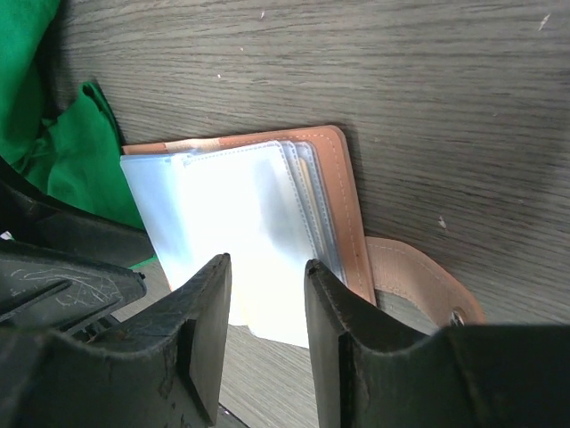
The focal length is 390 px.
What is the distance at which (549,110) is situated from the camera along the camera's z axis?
0.089 meters

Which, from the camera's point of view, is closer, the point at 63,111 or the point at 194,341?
the point at 194,341

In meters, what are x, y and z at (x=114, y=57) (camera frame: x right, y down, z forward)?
(-0.086, -0.079, 0.192)

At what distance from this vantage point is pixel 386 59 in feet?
0.352

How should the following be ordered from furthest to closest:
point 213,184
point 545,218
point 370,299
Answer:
point 213,184 → point 370,299 → point 545,218

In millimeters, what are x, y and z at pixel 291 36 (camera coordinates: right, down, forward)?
(2, -57, 123)

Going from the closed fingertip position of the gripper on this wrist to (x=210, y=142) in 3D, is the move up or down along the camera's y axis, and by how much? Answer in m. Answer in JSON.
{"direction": "up", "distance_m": 0.051}

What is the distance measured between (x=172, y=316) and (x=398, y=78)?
0.281ft

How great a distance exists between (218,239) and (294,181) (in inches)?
2.40

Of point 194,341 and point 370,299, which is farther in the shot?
point 370,299

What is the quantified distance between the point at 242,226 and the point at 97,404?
125 mm

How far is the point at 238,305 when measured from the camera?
0.197 m

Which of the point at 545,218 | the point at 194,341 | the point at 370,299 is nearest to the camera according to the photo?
the point at 194,341

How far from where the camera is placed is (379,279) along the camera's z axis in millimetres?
142

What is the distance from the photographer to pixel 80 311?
0.628 ft

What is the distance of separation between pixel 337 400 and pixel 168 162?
141 mm

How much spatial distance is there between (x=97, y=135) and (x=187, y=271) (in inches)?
3.82

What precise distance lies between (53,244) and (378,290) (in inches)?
7.72

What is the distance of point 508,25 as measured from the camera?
0.087 m

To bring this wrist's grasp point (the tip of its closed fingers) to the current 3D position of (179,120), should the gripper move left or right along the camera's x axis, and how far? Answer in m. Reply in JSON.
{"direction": "left", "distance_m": 0.042}

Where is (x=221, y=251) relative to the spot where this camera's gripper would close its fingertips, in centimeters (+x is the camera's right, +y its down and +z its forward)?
(-2.4, -0.2, 3.6)

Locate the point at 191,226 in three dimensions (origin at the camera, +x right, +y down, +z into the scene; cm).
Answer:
(-4.8, 0.7, 19.4)

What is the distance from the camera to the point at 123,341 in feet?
0.222

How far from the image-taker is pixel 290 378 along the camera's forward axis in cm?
21.5

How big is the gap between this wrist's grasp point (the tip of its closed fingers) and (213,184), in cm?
4.4

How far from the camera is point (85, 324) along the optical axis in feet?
0.626

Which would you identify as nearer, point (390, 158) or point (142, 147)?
point (390, 158)
